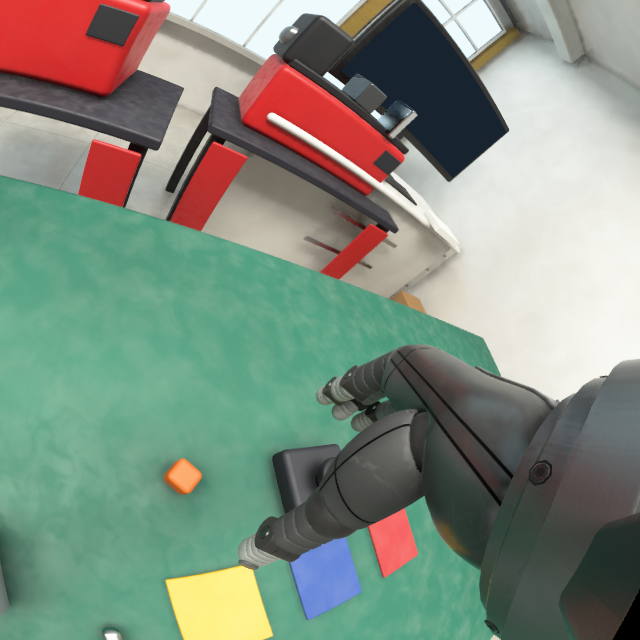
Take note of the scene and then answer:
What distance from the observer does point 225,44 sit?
1829mm

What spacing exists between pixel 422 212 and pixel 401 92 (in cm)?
80.8

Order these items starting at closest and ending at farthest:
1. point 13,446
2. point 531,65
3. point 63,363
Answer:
point 13,446
point 63,363
point 531,65

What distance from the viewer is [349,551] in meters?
0.344

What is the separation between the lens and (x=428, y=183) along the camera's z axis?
9.450 ft

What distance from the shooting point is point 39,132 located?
1089 millimetres

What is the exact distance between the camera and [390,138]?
1.301 metres

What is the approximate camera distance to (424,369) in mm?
89

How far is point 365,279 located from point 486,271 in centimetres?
105.7

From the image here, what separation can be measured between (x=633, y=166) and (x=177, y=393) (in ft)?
10.161

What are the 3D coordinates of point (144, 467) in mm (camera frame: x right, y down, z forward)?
(-182, 153, 261)

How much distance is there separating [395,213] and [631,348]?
6.250 feet

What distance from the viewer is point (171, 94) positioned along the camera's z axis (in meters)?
0.869

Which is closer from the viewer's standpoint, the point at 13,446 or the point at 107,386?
the point at 13,446

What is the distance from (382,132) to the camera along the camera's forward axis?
126.5cm

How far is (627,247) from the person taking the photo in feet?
4.612

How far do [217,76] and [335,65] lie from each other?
1.814 meters

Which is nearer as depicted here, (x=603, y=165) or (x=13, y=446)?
(x=13, y=446)

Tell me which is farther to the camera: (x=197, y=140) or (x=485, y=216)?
(x=485, y=216)

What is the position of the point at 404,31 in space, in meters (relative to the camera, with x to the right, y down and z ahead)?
(0.431, -1.471, 1.051)

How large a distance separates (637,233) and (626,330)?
0.732 metres

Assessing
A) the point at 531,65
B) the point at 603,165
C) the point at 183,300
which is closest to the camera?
the point at 183,300

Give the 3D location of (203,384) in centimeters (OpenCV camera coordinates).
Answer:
(-14.7, 8.1, 36.7)
